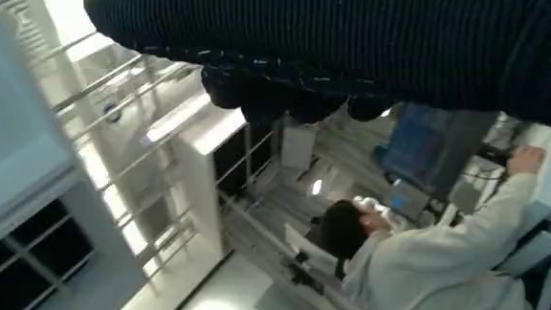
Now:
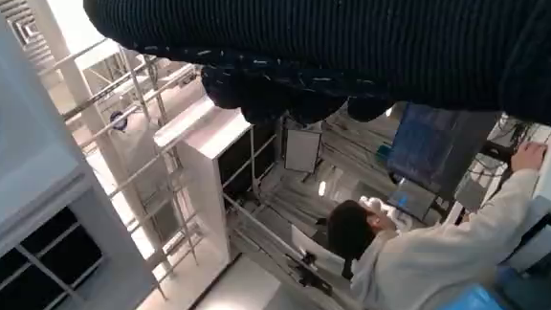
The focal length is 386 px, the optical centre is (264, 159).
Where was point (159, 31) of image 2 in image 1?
on the gripper
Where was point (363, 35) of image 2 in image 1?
on the gripper
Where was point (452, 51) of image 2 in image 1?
on the gripper
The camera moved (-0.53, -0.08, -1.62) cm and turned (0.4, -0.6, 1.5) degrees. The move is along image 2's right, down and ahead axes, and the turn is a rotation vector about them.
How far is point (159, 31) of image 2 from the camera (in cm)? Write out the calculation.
Match in image 1: it moves with the camera, so can't triangulate
Estimated depth ≈ 8.0 cm
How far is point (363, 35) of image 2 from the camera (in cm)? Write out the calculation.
Match in image 1: it moves with the camera, so can't triangulate
Estimated depth ≈ 6.4 cm
